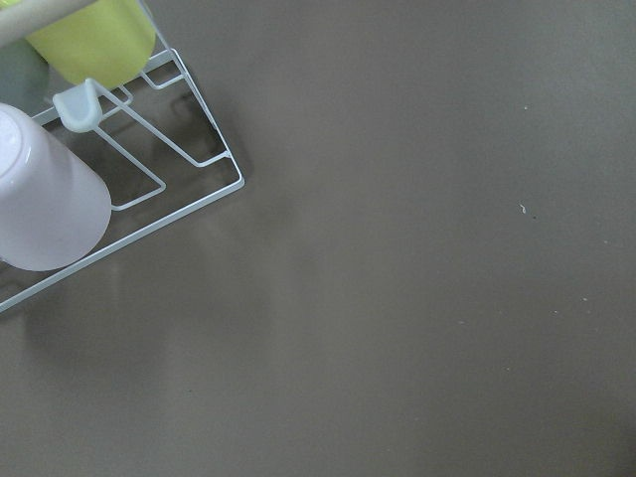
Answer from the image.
* **the spot at pixel 301,237 observed depth:** 370 millimetres
* **measured depth of the spot at pixel 272,168:** 379 millimetres
* **the spot at pixel 25,124 depth from viewpoint:** 222 millimetres
* **depth to the spot at pixel 477,240:** 368 millimetres
* **the spot at pixel 107,282 depth estimate:** 366 millimetres
* **estimated depth of the spot at pixel 26,308:** 363 millimetres
* **lens-to-spot at pixel 251,41 distance:** 397 millimetres
